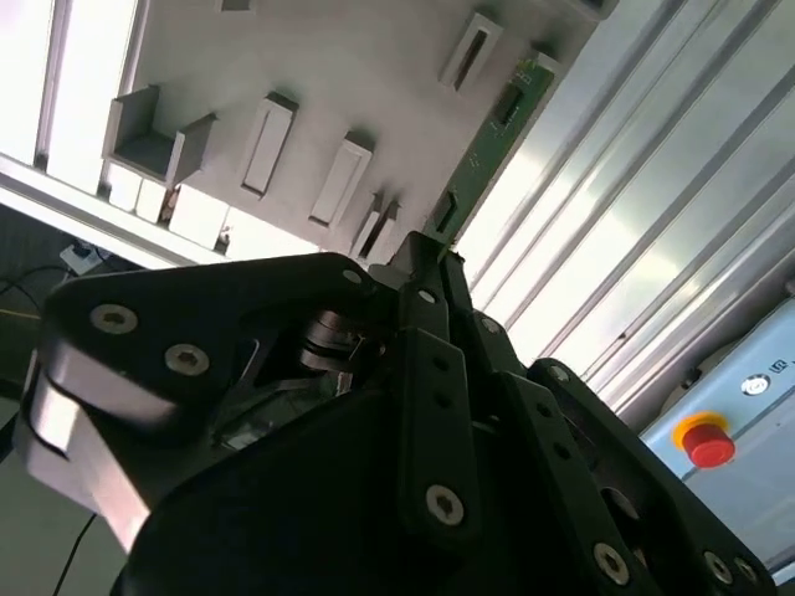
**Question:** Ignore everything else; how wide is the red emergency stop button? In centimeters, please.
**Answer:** approx. 2.8 cm

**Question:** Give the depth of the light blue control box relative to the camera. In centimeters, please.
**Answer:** approx. 38.0 cm

